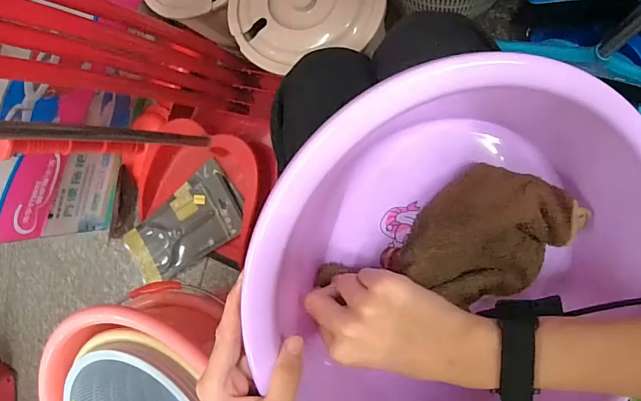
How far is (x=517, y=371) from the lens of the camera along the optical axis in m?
0.254

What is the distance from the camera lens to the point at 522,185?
322mm

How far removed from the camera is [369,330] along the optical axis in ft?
0.904

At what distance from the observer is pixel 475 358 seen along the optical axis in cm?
26.6

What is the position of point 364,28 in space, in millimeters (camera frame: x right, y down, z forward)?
(56, -230, 573)

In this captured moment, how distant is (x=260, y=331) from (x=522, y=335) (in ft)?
0.540

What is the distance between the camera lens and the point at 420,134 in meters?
0.357

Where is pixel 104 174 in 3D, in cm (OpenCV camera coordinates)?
(-45.2, -6.2, 87.6)

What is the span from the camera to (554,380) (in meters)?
0.242

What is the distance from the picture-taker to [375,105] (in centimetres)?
23.7

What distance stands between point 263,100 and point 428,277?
60.8 cm

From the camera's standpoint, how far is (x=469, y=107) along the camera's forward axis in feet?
1.116

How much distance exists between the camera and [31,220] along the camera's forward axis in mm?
671

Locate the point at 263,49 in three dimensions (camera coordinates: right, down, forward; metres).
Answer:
(-0.081, -0.214, 0.614)
